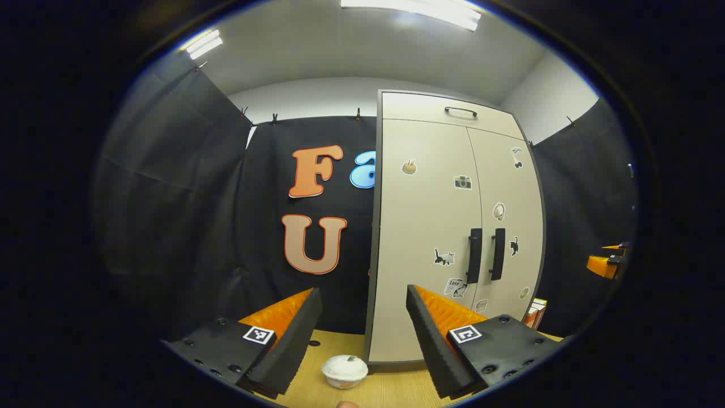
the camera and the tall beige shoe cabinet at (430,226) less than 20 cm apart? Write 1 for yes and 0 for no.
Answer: 0
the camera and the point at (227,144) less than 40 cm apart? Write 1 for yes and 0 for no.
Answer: 0
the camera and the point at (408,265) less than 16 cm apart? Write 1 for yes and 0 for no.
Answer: 0
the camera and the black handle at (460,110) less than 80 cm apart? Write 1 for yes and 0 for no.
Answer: 1
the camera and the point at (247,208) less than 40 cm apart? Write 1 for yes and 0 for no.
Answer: 0
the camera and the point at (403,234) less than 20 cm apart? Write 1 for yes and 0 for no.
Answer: 0
